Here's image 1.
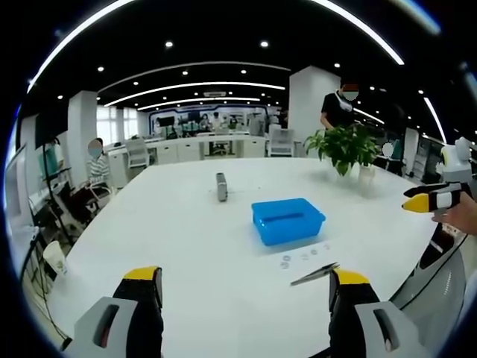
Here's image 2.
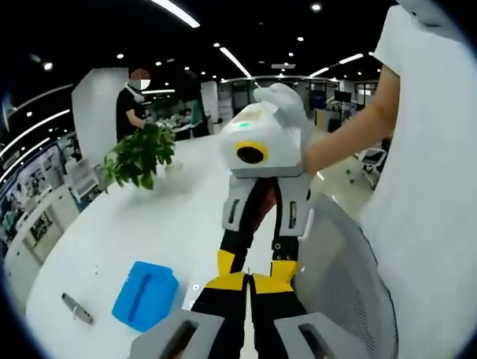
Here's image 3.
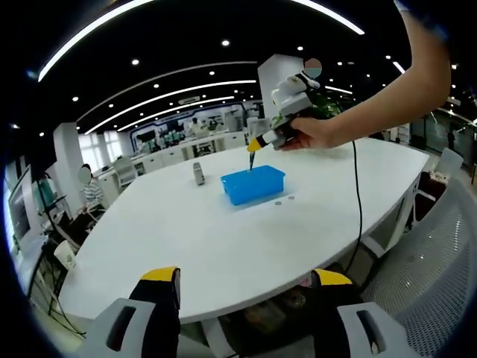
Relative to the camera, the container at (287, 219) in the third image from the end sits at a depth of 17.6 inches.
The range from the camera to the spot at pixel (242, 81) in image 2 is 204.1 inches.
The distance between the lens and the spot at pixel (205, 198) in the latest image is 19.4 inches.
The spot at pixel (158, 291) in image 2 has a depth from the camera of 11.9 inches.
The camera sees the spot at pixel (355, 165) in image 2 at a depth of 100.6 inches.
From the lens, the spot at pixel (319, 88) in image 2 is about 187.4 inches away.
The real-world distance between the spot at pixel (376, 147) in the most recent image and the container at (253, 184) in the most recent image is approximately 42.3 inches.
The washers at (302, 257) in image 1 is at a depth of 12.3 inches.
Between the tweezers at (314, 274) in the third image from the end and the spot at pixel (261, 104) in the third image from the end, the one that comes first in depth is the tweezers at (314, 274) in the third image from the end.
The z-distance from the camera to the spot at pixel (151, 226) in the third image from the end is 15.4 inches.
